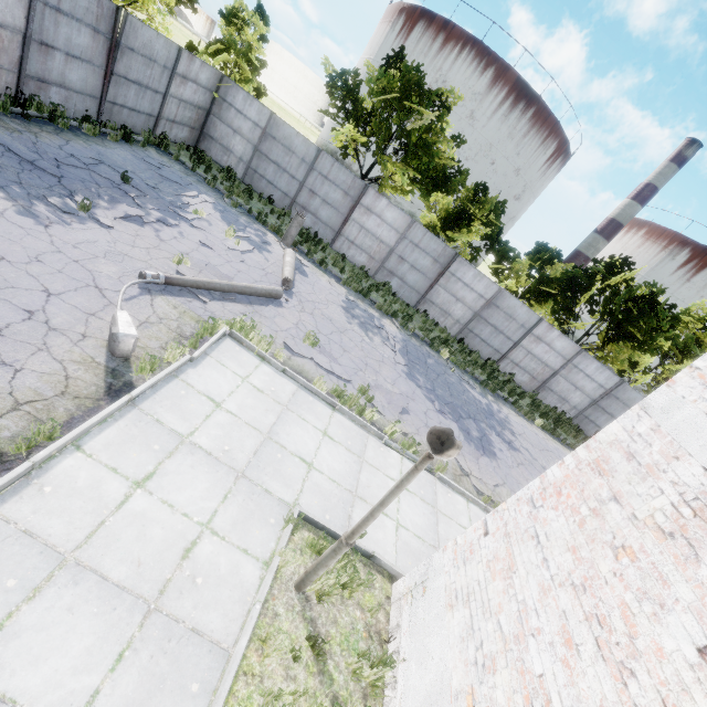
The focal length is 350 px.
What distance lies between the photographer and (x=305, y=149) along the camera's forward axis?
17719 mm

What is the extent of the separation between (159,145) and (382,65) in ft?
36.5

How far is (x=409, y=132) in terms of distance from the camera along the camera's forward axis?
1709 cm

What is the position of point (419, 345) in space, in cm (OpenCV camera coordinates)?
(292, -37, 1571)

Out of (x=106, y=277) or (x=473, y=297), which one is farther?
(x=473, y=297)

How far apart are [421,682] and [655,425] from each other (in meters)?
3.80

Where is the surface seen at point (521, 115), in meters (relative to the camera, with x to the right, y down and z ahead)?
(31.96, -45.16, 67.06)

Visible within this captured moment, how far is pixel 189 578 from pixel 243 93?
809 inches

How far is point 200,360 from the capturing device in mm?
6957

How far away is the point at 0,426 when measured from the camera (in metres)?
4.17

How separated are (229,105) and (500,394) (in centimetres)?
1965

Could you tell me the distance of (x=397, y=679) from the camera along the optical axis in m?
4.38

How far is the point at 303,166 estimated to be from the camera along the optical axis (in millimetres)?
18062

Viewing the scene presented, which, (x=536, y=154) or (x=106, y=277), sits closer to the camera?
(x=106, y=277)

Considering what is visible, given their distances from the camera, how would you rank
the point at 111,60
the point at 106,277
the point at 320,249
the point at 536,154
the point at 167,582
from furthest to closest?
1. the point at 536,154
2. the point at 320,249
3. the point at 111,60
4. the point at 106,277
5. the point at 167,582

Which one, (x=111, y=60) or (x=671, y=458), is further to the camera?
(x=111, y=60)

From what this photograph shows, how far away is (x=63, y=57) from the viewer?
35.6ft

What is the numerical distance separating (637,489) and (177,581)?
490cm

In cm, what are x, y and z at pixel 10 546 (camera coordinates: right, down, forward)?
(-337, 189, 347)

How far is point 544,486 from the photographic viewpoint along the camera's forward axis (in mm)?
4238

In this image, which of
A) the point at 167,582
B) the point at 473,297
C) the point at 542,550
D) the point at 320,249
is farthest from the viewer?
the point at 473,297

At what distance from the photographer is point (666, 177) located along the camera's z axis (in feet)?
208

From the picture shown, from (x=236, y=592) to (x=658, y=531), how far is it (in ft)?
14.5
